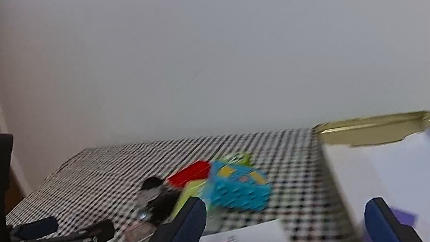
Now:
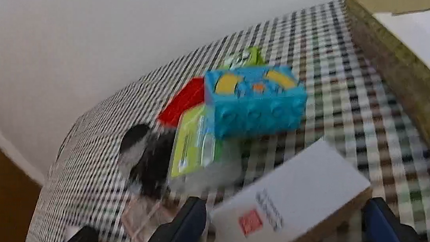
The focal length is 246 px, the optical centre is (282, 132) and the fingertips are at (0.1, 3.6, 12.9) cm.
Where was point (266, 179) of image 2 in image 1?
[236, 230]
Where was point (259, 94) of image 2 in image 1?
[242, 183]
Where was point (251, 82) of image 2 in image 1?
[240, 174]
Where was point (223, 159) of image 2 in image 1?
[211, 215]
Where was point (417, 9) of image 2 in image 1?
[372, 143]
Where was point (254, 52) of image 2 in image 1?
[246, 155]
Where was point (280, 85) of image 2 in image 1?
[256, 181]
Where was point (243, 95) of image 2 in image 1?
[233, 180]
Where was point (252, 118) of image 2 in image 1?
[235, 195]
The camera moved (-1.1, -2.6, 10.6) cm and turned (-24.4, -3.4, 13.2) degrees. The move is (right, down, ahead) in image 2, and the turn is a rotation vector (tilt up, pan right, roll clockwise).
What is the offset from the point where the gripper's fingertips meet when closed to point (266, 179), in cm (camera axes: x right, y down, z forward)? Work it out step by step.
Same point in image 1: (236, 230)
Lens distortion: too large to triangulate
Depth by eye ≈ 12.7 cm
Right of the camera = (x − centre x) × depth ÷ focal length = (266 − 282) × 12.7 ÷ 246 = -0.8 cm
Down from the camera = (y − centre y) × depth ÷ focal length = (179 − 132) × 12.7 ÷ 246 = 2.4 cm
Offset = (right, down, depth) − fingertips = (-0.8, 2.4, 12.7) − (0.1, 3.6, 12.9) = (-0.9, -1.2, -0.2) cm
Is that point where the fingertips would close? maybe
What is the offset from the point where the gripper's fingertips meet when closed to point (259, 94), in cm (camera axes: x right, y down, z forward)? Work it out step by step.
Same point in image 1: (242, 183)
Lens distortion: too large to triangulate
Depth by eye ≈ 14.9 cm
Right of the camera = (x − centre x) × depth ÷ focal length = (259 − 282) × 14.9 ÷ 246 = -1.4 cm
Down from the camera = (y − centre y) × depth ÷ focal length = (94 − 132) × 14.9 ÷ 246 = -2.3 cm
Offset = (right, down, depth) − fingertips = (-1.4, -2.3, 14.9) − (0.1, 3.6, 12.9) = (-1.5, -5.9, 2.0) cm
Is that point where the fingertips would close? no
